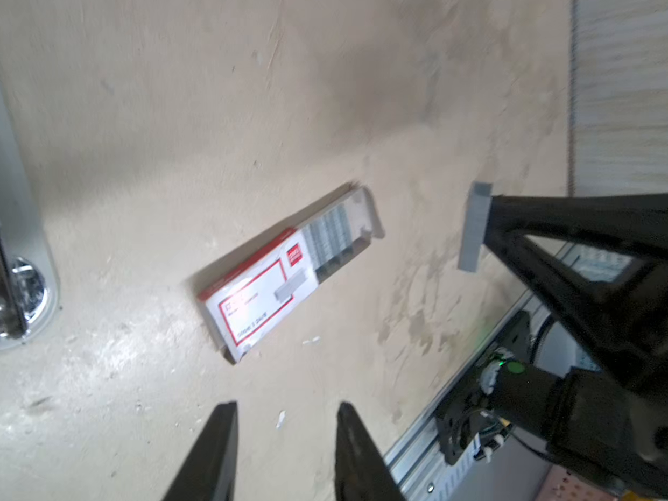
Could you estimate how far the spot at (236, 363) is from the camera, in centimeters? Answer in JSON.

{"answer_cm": 19.1}

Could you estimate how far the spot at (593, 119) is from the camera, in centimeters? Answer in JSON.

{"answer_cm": 55.0}

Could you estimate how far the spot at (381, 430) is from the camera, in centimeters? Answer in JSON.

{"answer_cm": 32.6}

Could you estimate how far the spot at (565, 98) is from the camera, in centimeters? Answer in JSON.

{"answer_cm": 49.7}

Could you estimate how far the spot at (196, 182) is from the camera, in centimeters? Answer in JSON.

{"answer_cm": 17.1}

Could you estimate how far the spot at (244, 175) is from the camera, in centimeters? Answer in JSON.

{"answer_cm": 19.0}

